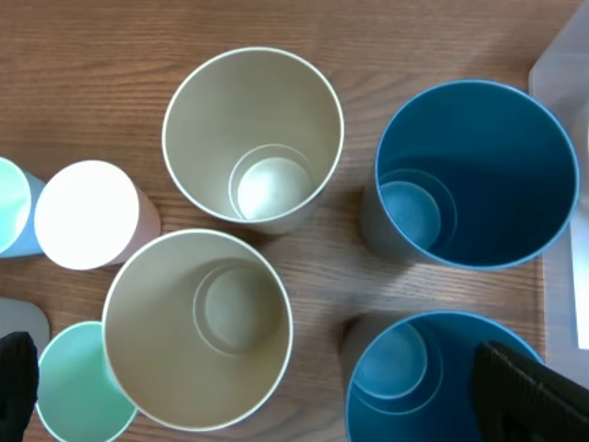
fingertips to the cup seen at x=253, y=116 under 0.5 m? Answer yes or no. yes
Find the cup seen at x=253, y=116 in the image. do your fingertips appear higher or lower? lower
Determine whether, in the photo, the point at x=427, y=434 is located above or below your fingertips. below
